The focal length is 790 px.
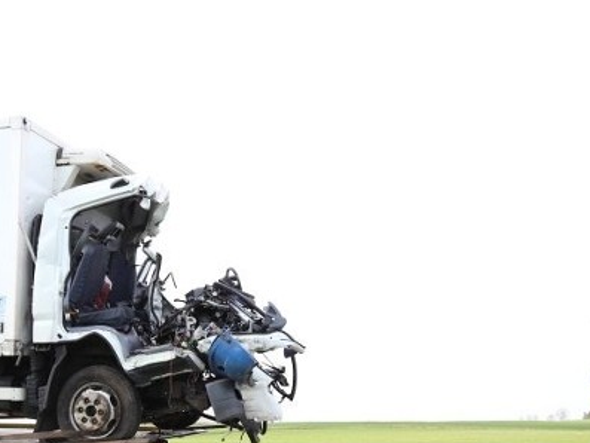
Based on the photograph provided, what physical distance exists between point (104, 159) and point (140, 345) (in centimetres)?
197

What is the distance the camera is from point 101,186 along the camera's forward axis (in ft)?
23.5

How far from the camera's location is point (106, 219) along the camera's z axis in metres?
7.53

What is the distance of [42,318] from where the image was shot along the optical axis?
6732 millimetres

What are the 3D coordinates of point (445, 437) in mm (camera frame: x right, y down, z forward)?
(3456, 5039, 18346)

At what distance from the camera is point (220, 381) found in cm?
639

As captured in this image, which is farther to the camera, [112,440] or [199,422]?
[199,422]

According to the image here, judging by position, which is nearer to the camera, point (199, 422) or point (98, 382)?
point (98, 382)

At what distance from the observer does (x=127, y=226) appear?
7.74 metres

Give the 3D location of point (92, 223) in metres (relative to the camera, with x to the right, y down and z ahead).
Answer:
(-1.91, 0.02, 7.31)

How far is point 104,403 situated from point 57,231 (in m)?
1.60

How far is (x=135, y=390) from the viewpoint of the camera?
6587 millimetres

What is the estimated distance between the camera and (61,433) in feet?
21.7

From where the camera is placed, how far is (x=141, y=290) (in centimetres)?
800

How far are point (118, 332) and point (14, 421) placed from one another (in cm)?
428

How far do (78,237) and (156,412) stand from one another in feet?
5.75

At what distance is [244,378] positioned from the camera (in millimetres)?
6419

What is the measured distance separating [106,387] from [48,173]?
2136mm

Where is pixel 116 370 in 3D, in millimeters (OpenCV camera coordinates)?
(-1546, 1291, 6624)

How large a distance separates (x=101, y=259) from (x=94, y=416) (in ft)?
4.84
